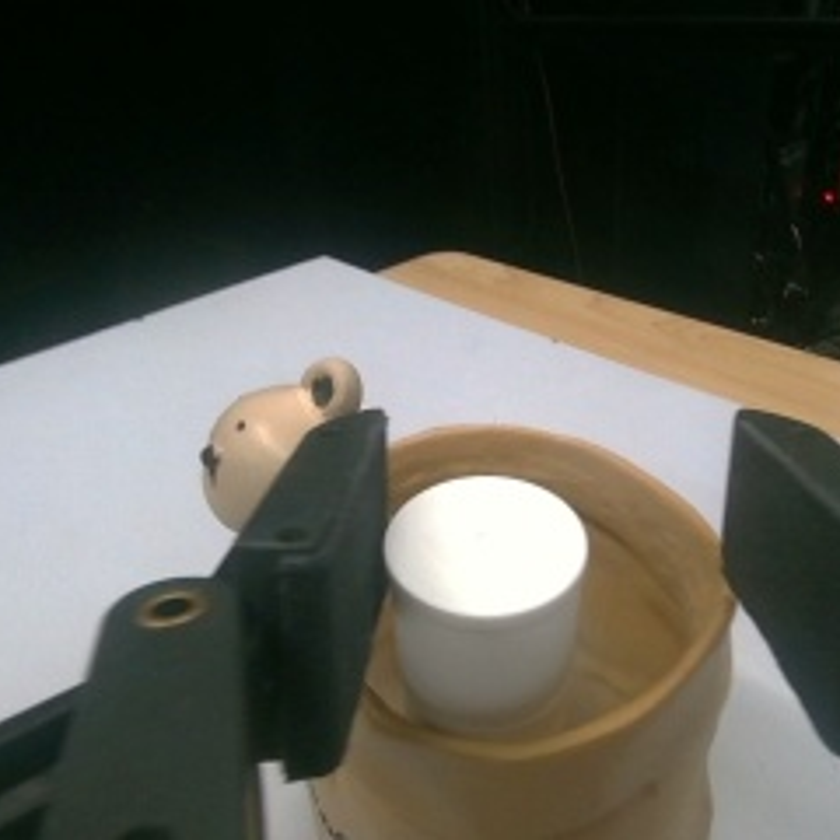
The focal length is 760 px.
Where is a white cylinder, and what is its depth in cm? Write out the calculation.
Location: (488, 537)
Edges: (393, 605), (579, 605)
Size in the image = 579 - 393 = 186 px
True size ~ 2.1 cm
Depth = focal length * true size / size in the image = 760 * 2.1 / 186 = 8.6 cm
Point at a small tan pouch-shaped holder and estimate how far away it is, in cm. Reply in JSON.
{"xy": [600, 775], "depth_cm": 9.8}
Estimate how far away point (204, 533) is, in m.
0.258
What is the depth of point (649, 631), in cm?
14.4
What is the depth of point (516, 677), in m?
0.085
